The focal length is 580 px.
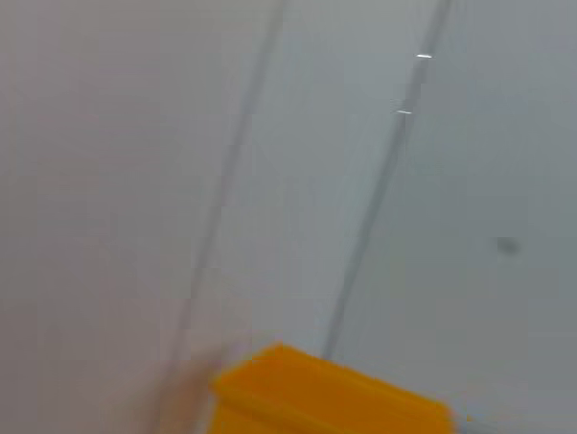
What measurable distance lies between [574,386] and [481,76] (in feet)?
1.405

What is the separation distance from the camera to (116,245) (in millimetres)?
421

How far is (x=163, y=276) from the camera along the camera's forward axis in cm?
47.7

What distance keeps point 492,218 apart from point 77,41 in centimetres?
62.9

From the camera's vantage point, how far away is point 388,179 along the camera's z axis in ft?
2.797

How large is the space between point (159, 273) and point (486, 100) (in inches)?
21.47

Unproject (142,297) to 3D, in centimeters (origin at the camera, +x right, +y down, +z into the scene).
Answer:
(-11.7, 6.4, 46.4)

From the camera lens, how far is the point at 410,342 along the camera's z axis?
86.5cm

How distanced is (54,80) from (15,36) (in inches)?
1.33

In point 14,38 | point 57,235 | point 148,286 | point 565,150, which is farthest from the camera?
point 565,150

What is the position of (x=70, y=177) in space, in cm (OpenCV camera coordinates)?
(-13.7, -2.5, 36.7)

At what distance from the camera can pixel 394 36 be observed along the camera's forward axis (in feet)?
2.354

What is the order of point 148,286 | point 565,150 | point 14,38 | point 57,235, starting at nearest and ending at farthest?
point 14,38, point 57,235, point 148,286, point 565,150

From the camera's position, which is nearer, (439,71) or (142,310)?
(142,310)

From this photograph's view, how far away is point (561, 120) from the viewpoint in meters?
0.771

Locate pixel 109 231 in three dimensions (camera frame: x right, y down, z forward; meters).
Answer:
(-0.126, 0.011, 0.411)

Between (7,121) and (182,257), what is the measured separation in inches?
7.89

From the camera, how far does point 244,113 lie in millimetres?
496

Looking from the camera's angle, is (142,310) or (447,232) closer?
(142,310)

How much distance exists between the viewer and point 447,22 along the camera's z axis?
82.5 cm

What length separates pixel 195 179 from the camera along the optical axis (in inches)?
18.51

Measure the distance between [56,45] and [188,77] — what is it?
0.114 metres

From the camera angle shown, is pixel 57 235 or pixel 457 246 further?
pixel 457 246
